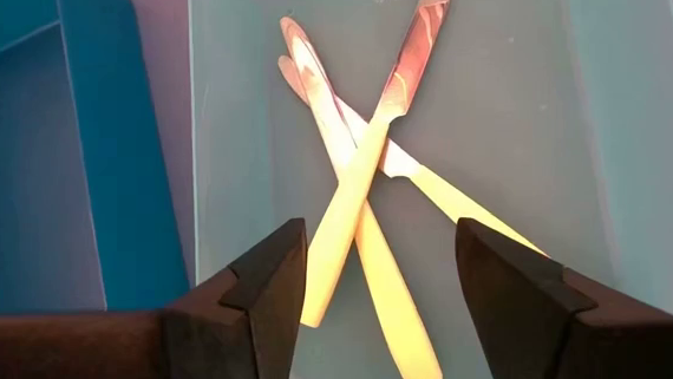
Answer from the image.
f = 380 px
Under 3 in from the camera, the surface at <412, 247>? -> no
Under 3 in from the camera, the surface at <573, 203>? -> no
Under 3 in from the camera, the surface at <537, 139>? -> no
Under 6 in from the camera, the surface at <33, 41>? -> no
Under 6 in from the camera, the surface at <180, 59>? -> no
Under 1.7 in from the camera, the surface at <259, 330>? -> no
